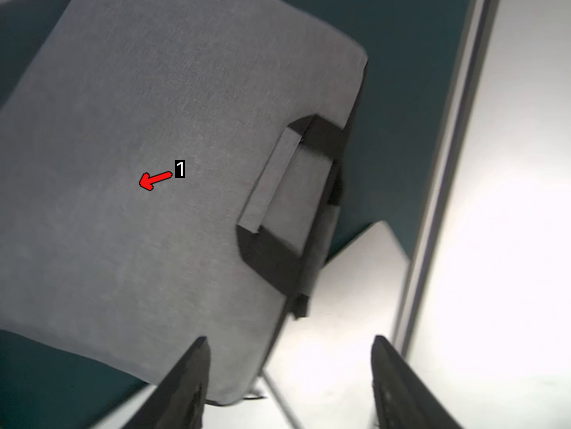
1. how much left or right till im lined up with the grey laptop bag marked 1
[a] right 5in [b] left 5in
b
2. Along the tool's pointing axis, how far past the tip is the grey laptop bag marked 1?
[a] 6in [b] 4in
a
